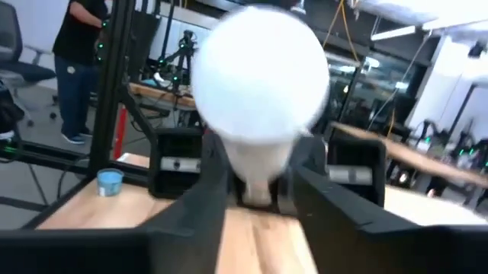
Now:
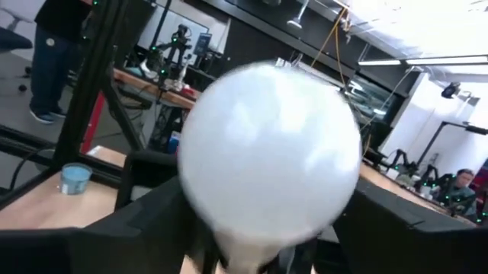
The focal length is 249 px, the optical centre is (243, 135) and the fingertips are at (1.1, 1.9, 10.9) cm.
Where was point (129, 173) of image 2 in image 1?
[156, 147]
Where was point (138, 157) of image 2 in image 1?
[162, 132]
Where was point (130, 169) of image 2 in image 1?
[157, 142]
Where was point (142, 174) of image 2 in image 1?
[168, 146]
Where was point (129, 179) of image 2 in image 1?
[157, 153]
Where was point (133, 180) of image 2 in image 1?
[161, 153]
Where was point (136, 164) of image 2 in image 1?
[161, 137]
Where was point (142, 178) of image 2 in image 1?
[168, 150]
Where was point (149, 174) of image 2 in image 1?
[175, 146]
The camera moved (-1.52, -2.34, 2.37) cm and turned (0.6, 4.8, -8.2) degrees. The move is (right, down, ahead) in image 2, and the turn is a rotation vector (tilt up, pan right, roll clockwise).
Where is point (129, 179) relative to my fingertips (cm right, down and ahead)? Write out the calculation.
Same point in image 1: (157, 153)
Lens distortion: small
Without the rotation = (157, 153) rotated by (-0.6, -4.8, 8.2) degrees = (131, 142)
Parallax in y = 142 - 179 = -37 px
Pixels from centre = 142 - 135 = 7 px
Depth = (focal length · move down - pixels from centre · move ahead) / parallax = (249 · (-2.34) - 7 · 2.37) / (-37) = (-582.66 - 16.59) / (-37) = -599.25 / (-37) = 16.2 cm
Right of the camera = (x - centre x) · depth / focal length = (129 - 243) · 16.2 / 249 = -7.4 cm
Down from the camera = (y - centre y) · depth / focal length = (179 - 135) · 16.2 / 249 = 2.9 cm
Offset = (right, down, depth) - fingertips = (-7.4, 2.9, 16.2) - (1.1, 1.9, 10.9) = (-8.5, 1.0, 5.3) cm
Between the fingers? no
